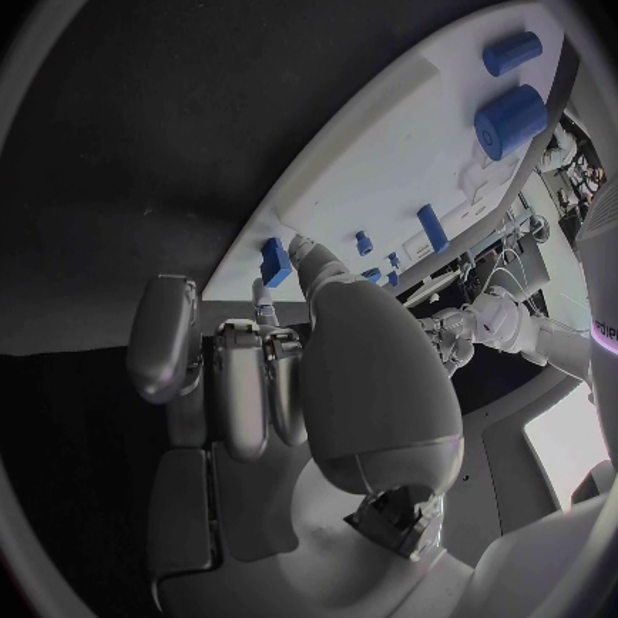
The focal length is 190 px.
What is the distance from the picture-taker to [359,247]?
154 mm

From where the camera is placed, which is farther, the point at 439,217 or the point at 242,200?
the point at 439,217

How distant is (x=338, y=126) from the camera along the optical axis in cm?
7.9

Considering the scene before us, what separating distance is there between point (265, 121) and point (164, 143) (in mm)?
48

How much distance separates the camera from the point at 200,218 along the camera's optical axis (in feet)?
0.34

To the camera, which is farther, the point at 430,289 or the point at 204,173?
the point at 430,289

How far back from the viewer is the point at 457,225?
0.848 ft

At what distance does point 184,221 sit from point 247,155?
5.1 cm

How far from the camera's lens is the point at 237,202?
0.11m

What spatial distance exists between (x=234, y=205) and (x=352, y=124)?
0.08 metres

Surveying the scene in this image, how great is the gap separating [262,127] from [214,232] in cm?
6.7

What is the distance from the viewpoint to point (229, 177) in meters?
0.09

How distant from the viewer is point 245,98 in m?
0.06

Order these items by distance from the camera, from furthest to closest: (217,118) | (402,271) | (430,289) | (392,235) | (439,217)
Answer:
(430,289) > (402,271) > (439,217) > (392,235) > (217,118)

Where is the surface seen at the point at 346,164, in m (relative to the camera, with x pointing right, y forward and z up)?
(0.020, 0.088, 0.060)

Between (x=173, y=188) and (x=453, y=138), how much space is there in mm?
191

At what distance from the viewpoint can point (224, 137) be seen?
7.2 centimetres

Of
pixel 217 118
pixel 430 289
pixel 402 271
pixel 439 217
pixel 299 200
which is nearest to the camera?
pixel 217 118

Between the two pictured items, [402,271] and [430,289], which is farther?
[430,289]

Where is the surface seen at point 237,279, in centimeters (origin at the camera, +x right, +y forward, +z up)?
(-6.6, 17.0, 2.2)

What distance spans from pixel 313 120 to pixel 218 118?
4.8 cm

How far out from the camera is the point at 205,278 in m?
0.15

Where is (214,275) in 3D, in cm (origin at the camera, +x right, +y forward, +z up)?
(-8.2, 15.4, 2.3)
